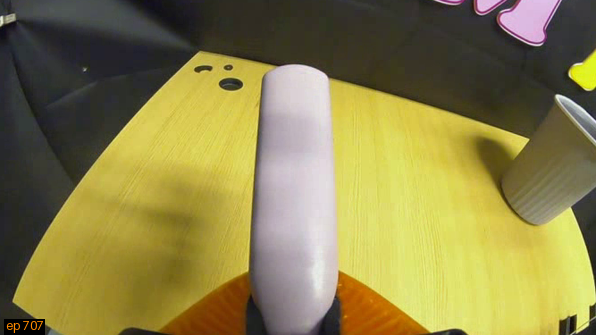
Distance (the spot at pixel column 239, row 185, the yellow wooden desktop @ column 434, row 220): 0.320 m
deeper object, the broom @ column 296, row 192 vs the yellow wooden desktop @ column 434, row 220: the yellow wooden desktop
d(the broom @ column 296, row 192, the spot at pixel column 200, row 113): 0.440 m
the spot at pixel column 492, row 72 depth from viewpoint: 0.518 m
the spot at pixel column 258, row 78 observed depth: 0.610 m
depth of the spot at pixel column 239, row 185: 0.407 m
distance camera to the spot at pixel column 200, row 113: 0.496 m
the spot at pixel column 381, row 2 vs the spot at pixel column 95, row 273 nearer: the spot at pixel column 95, row 273
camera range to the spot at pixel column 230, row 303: 0.104 m
